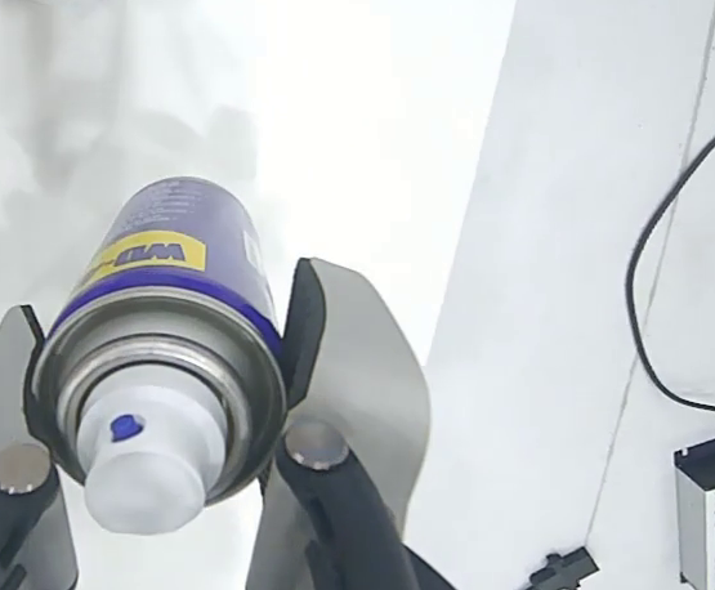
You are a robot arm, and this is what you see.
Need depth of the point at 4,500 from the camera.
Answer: Approximately 0.072 metres.
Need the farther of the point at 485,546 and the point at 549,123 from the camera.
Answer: the point at 485,546
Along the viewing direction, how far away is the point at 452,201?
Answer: About 0.226 metres.
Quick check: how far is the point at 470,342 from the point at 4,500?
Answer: My estimate is 0.826 metres.
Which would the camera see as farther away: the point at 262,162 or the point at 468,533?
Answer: Farther: the point at 468,533
